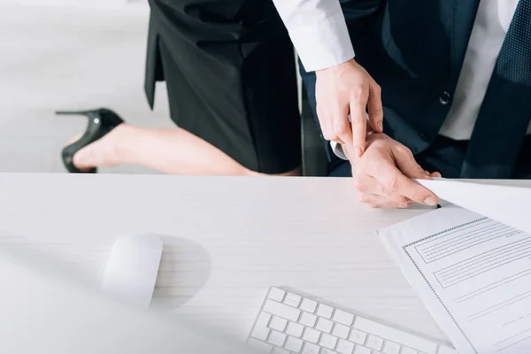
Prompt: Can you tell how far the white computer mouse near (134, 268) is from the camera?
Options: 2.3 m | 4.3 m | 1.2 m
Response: 1.2 m

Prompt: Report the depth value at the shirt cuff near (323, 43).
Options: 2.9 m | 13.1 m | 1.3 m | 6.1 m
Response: 1.3 m

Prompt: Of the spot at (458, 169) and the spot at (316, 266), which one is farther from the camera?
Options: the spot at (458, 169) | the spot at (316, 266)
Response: the spot at (458, 169)

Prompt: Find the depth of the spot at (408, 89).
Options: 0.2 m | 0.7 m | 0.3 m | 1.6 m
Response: 1.6 m

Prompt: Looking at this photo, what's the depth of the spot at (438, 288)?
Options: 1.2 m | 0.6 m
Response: 1.2 m

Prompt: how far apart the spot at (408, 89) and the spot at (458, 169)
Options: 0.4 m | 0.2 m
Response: 0.2 m

